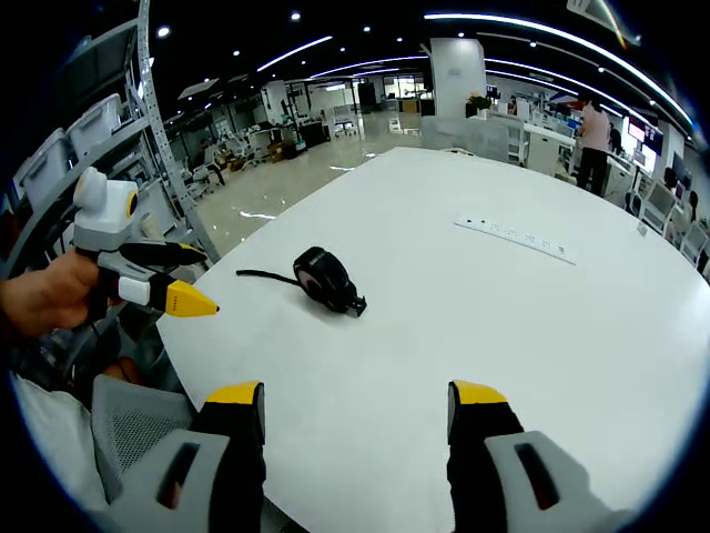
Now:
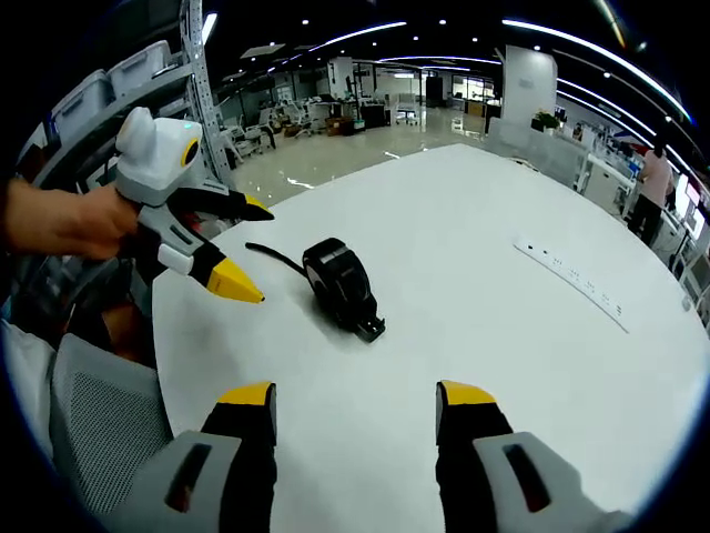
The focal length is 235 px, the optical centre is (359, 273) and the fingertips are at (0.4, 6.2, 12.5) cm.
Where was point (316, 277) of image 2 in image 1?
[308, 277]
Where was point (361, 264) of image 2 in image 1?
[338, 260]
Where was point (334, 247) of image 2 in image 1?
[316, 252]
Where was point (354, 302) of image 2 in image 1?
[340, 289]
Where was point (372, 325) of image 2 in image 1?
[356, 304]
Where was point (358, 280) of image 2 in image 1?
[340, 272]
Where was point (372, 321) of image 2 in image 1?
[355, 301]
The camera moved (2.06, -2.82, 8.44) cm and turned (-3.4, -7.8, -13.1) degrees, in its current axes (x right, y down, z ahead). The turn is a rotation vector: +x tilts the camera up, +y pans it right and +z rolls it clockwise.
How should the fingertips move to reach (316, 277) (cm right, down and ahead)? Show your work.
Match in image 1: (308, 277)
Lens distortion: small
Without the rotation = (308, 277) rotated by (3.4, 7.8, 13.1) degrees = (342, 255)
Parallax in x = 342 - 316 = 26 px
Pixels from centre = 342 - 359 = -17 px
Depth = (focal length * move right - pixels from centre * move ahead) / parallax = (235 * 2.06 - (-17) * 8.44) / 26 = (484.1 - (-143.48)) / 26 = 627.58 / 26 = 24.1 cm
Right of the camera = (x - centre x) * depth / focal length = (316 - 359) * 24.1 / 235 = -4.4 cm
Down from the camera = (y - centre y) * depth / focal length = (277 - 273) * 24.1 / 235 = 0.4 cm
From the fingertips = (right, down, depth) - fingertips = (-4.4, 0.4, 24.1) - (0.4, 6.2, 12.5) = (-4.8, -5.8, 11.6) cm
Would closing now pinch that exact spot? no
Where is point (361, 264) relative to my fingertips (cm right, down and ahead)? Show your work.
Match in image 1: (338, 260)
Lens distortion: small
Without the rotation = (338, 260) rotated by (3.4, 7.8, 13.1) degrees = (375, 245)
Parallax in y = 245 - 264 = -19 px
Pixels from centre = 245 - 273 = -28 px
Depth = (focal length * move down - pixels from centre * move ahead) / parallax = (235 * (-2.82) - (-28) * 8.44) / (-19) = (-662.7 - (-236.32)) / (-19) = -426.38 / (-19) = 22.4 cm
Right of the camera = (x - centre x) * depth / focal length = (361 - 359) * 22.4 / 235 = 0.2 cm
Down from the camera = (y - centre y) * depth / focal length = (264 - 273) * 22.4 / 235 = -0.9 cm
From the fingertips = (right, down, depth) - fingertips = (0.2, -0.9, 22.4) - (0.4, 6.2, 12.5) = (-0.2, -7.1, 9.9) cm
Would closing now pinch that exact spot? no
